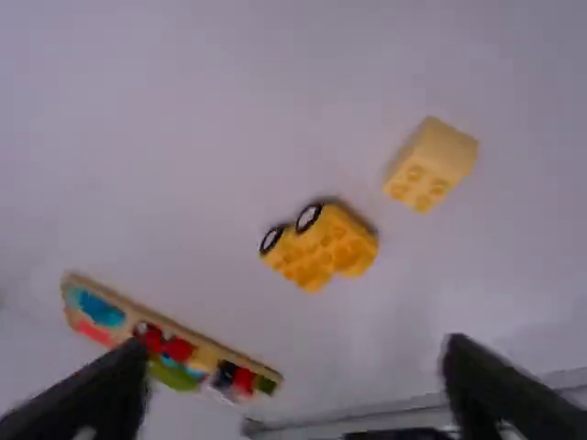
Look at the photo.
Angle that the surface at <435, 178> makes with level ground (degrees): 3
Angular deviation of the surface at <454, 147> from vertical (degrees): 32
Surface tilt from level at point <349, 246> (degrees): 22
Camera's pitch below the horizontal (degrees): 40
